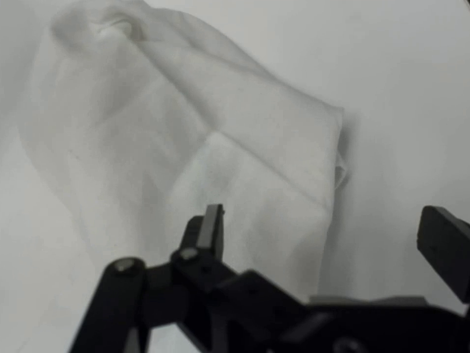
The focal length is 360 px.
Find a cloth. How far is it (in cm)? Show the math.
Pixel: (165, 130)
Opposite edges: (19, 110), (335, 186)
Apparent size = √((335 - 19)² + (186 - 110)²) = 325 px
Actual size ≈ 19.8 cm
Depth = focal length · actual size / apparent size = 360 · 19.8 / 325 = 21.9 cm
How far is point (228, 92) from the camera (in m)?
0.229
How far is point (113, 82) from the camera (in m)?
0.203
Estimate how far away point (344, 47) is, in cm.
25.2
